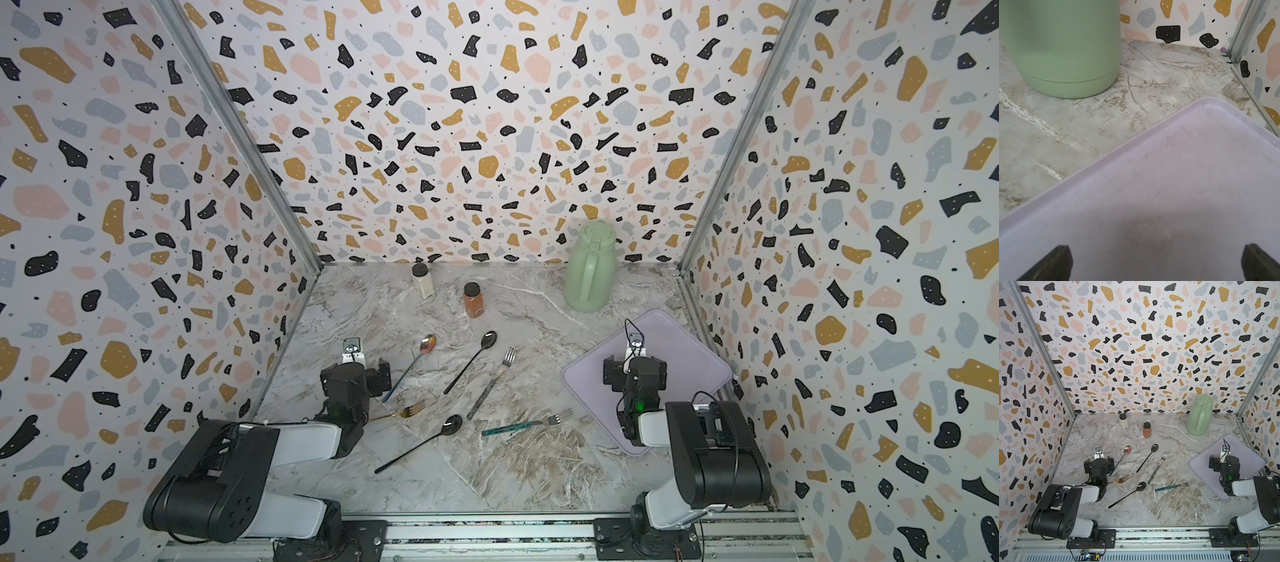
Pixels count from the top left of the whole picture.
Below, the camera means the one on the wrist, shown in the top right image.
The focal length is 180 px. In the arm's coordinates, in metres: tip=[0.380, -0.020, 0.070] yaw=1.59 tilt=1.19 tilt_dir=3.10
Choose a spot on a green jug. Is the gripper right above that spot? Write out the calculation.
Green jug: pixel (1062, 40)
Spot straight below the gripper: (1148, 274)
Gap right in the image ≈ -0.099 m
Gap up in the image ≈ 0.166 m
Image right, in the arm's axes = (cos(yaw), sin(yaw)) = (cos(1.59), sin(1.59)) = (-0.019, 1.000)
Image up, in the arm's axes = (-sin(yaw), cos(yaw)) = (-1.000, -0.019)
Move = gap right × image right + gap up × image up = -0.099 × (-0.019, 1.000) + 0.166 × (-1.000, -0.019) = (-0.164, -0.102) m
Target = tip + move = (0.380, -0.020) + (-0.164, -0.102) = (0.216, -0.122) m
Length of the move = √((-0.164)² + (-0.102)²) = 0.193 m
Lined up (within 0.02 m)? 0.193 ≥ 0.02, so no
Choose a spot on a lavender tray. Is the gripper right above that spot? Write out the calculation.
Lavender tray: pixel (1211, 172)
Spot straight below the gripper: (1148, 274)
Gap right in the image ≈ 0.067 m
Gap up in the image ≈ 0.092 m
Image right, in the arm's axes = (cos(yaw), sin(yaw)) = (cos(1.59), sin(1.59)) = (-0.019, 1.000)
Image up, in the arm's axes = (-sin(yaw), cos(yaw)) = (-1.000, -0.019)
Move = gap right × image right + gap up × image up = 0.067 × (-0.019, 1.000) + 0.092 × (-1.000, -0.019) = (-0.093, 0.065) m
Target = tip + move = (0.380, -0.020) + (-0.093, 0.065) = (0.287, 0.045) m
Length of the move = √((-0.093)² + 0.065²) = 0.113 m
Lined up (within 0.02 m)? 0.113 ≥ 0.02, so no
